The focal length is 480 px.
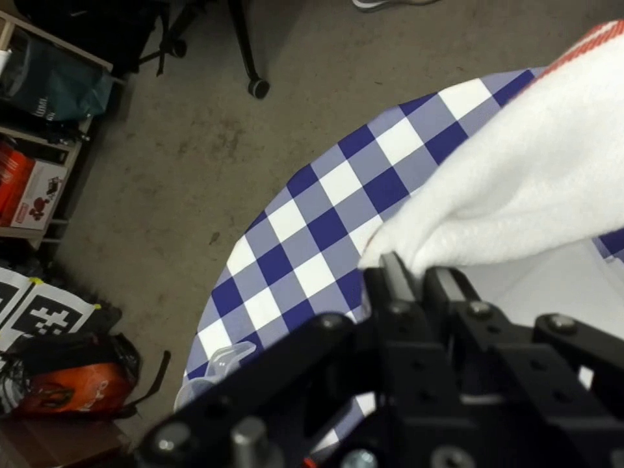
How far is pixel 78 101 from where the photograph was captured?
1.753 meters

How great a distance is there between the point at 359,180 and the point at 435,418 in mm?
522

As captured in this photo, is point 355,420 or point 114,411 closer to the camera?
point 355,420

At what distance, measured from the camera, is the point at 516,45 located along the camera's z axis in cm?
122.5

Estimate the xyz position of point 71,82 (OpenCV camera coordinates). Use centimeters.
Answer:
(-85.5, -54.0, 171.0)

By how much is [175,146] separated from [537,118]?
5.721ft

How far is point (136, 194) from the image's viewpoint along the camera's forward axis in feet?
6.057

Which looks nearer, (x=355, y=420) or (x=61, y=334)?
(x=355, y=420)

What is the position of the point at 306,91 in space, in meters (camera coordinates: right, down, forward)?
(-0.018, -0.457, 1.528)

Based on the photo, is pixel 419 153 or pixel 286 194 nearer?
pixel 419 153

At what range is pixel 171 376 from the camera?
1.674 meters

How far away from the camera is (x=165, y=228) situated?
176.0cm

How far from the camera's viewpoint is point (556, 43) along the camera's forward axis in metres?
1.178

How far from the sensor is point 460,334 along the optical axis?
0.128 meters

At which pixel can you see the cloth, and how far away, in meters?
(594,136), 0.155 meters

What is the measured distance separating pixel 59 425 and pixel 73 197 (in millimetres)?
941

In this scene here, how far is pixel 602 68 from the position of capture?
6.04 inches

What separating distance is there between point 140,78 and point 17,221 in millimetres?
711
